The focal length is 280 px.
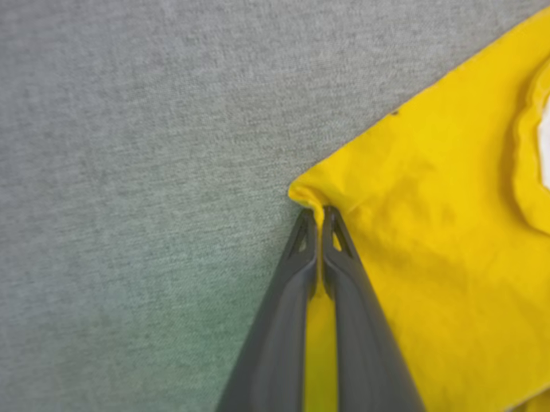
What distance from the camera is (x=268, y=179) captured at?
0.291ft

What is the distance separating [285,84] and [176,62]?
0.110ft

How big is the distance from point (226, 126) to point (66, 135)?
0.162 feet

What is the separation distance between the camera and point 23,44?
0.090 metres

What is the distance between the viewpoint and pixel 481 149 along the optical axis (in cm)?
8.3

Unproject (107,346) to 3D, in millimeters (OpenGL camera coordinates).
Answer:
(-55, -47, -100)

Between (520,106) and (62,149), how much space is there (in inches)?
5.78

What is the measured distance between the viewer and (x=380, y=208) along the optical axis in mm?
86

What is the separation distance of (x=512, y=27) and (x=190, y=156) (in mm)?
114

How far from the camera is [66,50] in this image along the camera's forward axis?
3.49 inches

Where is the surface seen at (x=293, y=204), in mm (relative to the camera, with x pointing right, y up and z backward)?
(6, 1, -90)

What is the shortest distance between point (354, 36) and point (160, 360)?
124 mm

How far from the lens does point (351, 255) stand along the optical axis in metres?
0.079

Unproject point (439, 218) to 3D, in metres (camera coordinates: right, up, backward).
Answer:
(0.053, -0.004, -0.084)

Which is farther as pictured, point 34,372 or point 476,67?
point 34,372

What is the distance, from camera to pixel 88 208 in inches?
3.68

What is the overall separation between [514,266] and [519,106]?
0.054 m

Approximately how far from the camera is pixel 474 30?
0.262 ft

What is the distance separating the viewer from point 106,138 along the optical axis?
0.297ft
